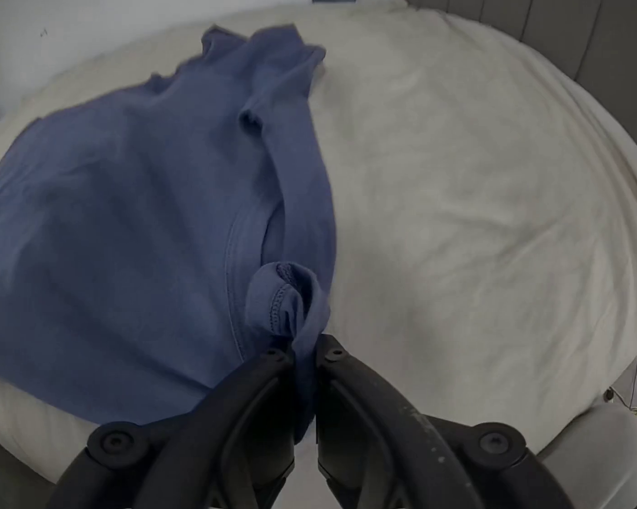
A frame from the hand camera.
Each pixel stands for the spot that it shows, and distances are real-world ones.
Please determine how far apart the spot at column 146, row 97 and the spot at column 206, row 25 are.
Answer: 42.3 centimeters
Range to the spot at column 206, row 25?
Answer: 42.1 centimeters
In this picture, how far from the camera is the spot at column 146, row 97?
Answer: 22.7 centimeters
